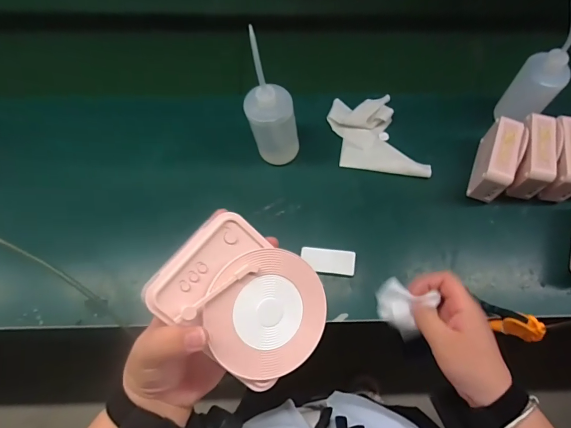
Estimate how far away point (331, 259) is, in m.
0.65
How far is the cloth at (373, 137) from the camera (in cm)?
73.7
